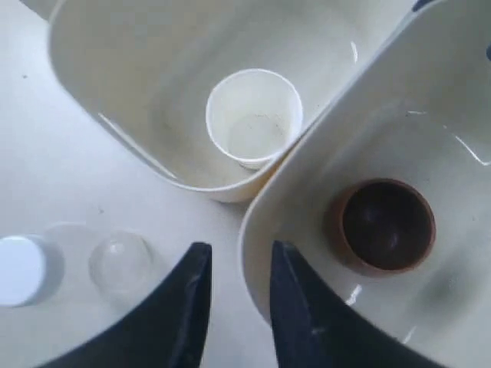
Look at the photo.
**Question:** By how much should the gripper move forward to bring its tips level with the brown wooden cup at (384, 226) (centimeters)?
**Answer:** approximately 18.6 cm

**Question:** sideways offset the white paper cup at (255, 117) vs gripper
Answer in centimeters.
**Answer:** right: 1.4 cm

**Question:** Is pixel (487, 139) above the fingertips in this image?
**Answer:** yes

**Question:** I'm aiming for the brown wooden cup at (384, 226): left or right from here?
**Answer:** right

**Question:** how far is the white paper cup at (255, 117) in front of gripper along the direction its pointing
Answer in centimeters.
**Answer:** approximately 25.8 cm

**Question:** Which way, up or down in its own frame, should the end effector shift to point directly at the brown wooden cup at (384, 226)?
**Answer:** down

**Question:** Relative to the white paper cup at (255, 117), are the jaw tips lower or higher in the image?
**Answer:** lower

